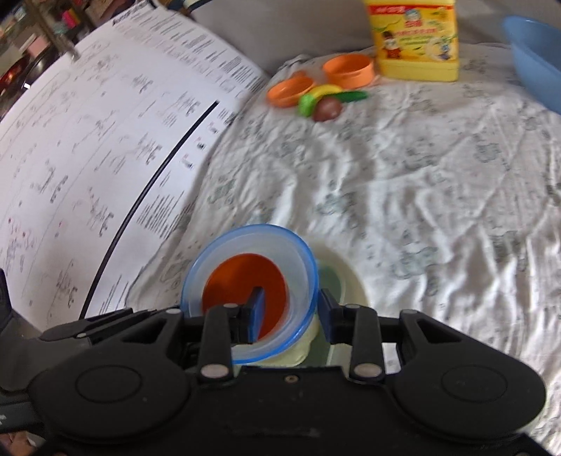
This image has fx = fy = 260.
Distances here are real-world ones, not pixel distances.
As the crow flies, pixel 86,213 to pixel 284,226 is 13.6 in.
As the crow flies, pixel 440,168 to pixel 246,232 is 9.4 in.
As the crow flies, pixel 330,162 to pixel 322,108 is 4.4 in.
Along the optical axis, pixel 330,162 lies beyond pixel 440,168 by 2.4 in.
